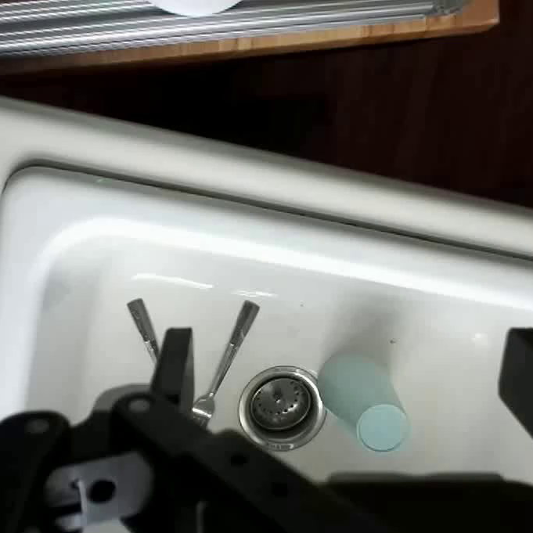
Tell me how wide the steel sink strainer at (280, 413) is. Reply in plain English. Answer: Around 11.1 cm, I'd say.
